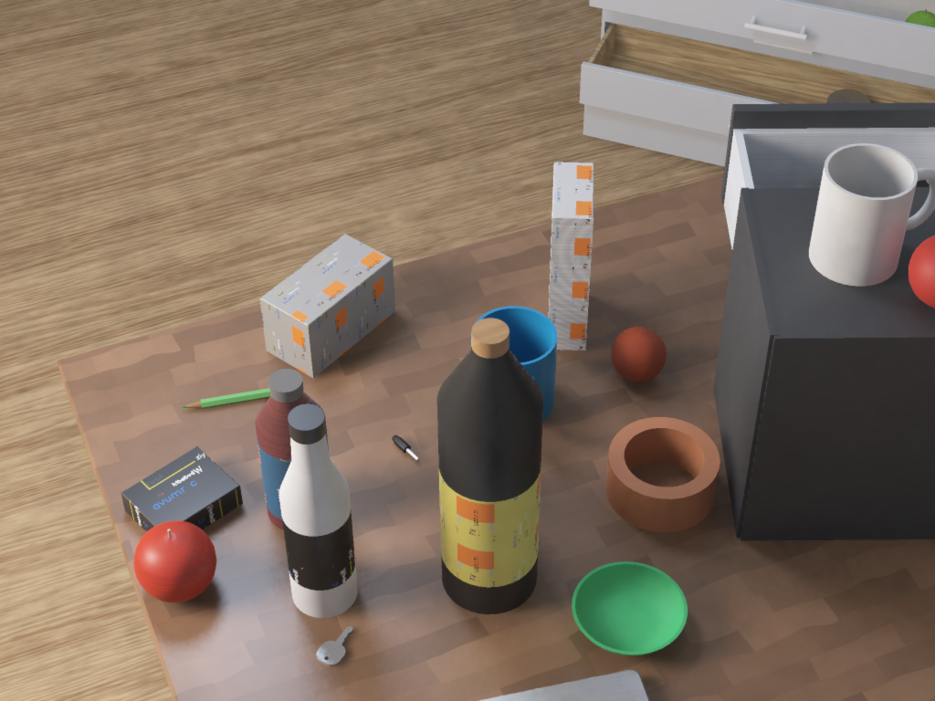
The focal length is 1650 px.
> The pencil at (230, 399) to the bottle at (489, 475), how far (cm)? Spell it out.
Forty-one centimetres.
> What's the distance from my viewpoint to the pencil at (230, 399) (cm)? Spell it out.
One hundred sixty-eight centimetres.
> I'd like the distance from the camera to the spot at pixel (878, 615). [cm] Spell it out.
One hundred forty-nine centimetres.
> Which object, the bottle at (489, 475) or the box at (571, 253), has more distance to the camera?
The box.
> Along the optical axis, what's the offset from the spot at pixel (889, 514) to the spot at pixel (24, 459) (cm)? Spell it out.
One hundred twenty-one centimetres.
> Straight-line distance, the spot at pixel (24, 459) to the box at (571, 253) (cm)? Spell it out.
One hundred forty centimetres.
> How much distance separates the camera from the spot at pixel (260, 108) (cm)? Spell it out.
Three hundred forty-five centimetres.
